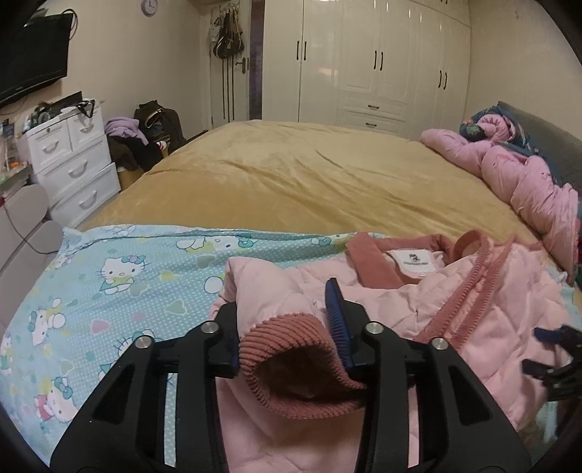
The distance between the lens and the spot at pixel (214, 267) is 33.6 cm.
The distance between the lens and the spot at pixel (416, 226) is 46.4 cm.
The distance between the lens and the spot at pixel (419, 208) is 52.7 cm.
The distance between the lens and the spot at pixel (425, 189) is 66.3 cm.
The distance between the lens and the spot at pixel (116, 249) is 34.1 cm.
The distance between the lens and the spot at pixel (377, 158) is 87.4 cm.
